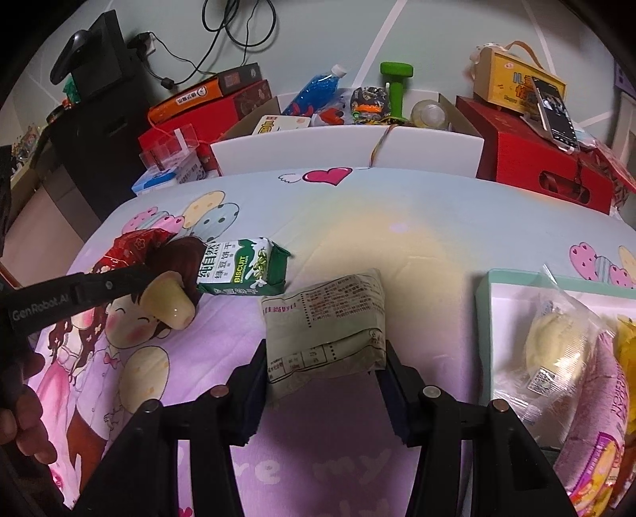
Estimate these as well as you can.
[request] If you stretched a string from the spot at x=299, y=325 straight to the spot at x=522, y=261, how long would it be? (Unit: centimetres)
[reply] around 20.6 centimeters
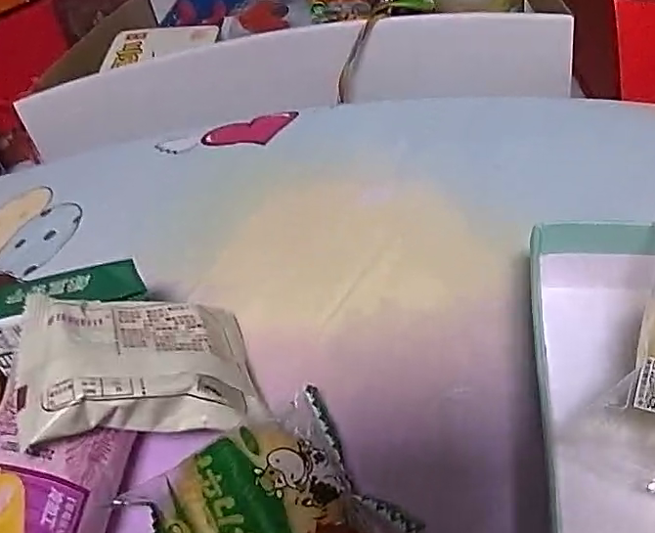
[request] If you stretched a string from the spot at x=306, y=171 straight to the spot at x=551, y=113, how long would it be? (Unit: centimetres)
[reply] around 14.8 centimeters
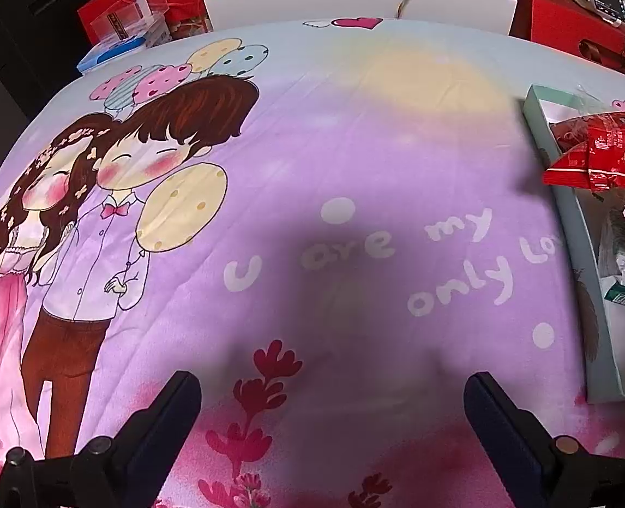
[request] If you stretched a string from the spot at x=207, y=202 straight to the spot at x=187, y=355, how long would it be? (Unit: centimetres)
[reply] around 9.4 centimeters
